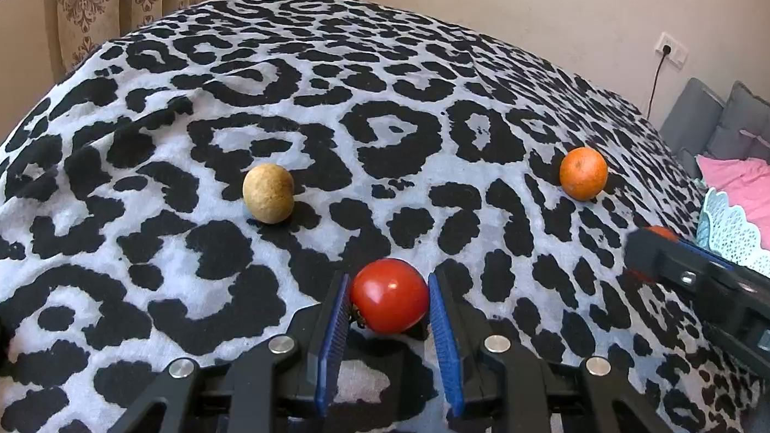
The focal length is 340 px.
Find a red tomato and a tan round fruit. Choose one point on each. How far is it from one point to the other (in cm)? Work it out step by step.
Red tomato: pixel (391, 296), depth ≈ 11.3 cm
Tan round fruit: pixel (269, 187), depth ≈ 14.3 cm
Offset across the image ≈ 6.6 cm
Depth offset = 14.3 − 11.3 = 3.0 cm
Straight-line distance = √(offset across the image² + depth offset²) = √(6.6² + 3.0²) = 7.2 cm
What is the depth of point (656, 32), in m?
0.888
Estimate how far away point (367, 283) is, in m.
0.116
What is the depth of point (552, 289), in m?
0.168
